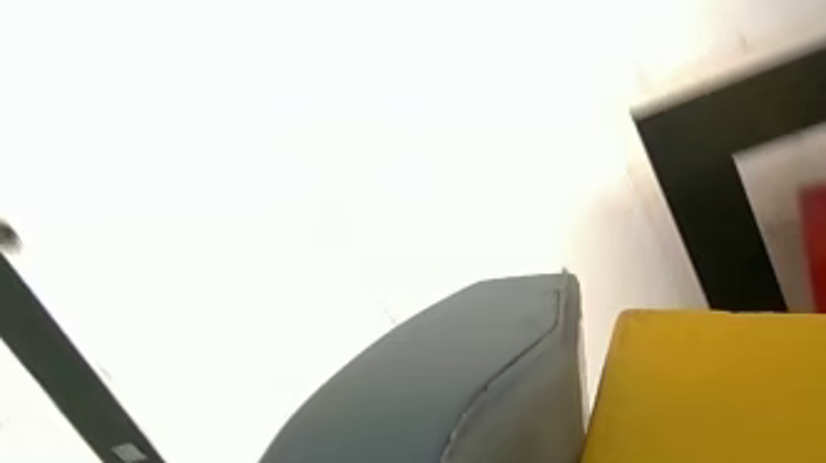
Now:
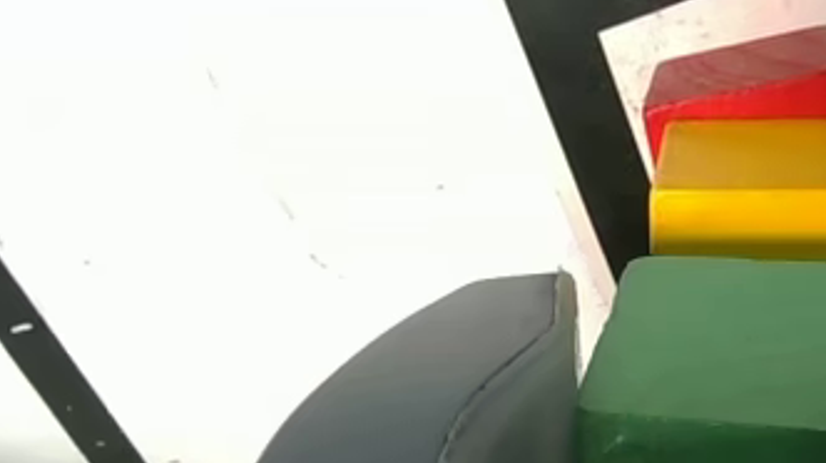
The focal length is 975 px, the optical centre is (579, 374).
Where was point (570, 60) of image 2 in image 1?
[707, 191]
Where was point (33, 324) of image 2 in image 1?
[139, 448]
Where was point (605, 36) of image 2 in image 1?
[741, 157]
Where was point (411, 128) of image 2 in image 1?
[538, 255]
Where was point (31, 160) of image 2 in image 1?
[141, 295]
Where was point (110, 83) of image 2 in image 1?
[224, 220]
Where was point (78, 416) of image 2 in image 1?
out of view
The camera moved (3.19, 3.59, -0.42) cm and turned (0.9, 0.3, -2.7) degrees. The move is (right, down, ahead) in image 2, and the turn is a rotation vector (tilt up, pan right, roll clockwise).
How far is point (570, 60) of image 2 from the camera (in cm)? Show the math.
Match in image 1: (707, 191)
Lens distortion: small
With the camera's turn undone = (707, 191) rotated by (-0.9, -0.3, 2.7) degrees = (710, 213)
Disparity in y = 213 - 60 = 153 px
Pixels from centre = 213 - 374 = -161 px
Depth = (focal length * move down - pixels from centre * move ahead) / disparity = (975 * 3.59 - (-161) * (-0.42)) / 153 = (3500.25 - 67.62) / 153 = 3432.63 / 153 = 22.4 cm
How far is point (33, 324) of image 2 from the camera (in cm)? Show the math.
Match in image 1: (139, 448)
Lens distortion: small
With the camera's turn undone = (139, 448) rotated by (-0.9, -0.3, 2.7) degrees = (129, 443)
Disparity in y = 443 - 324 = 119 px
Pixels from centre = 443 - 374 = 69 px
Depth = (focal length * move down - pixels from centre * move ahead) / disparity = (975 * 3.59 - 69 * (-0.42)) / 119 = (3500.25 - (-28.98)) / 119 = 3529.23 / 119 = 29.7 cm
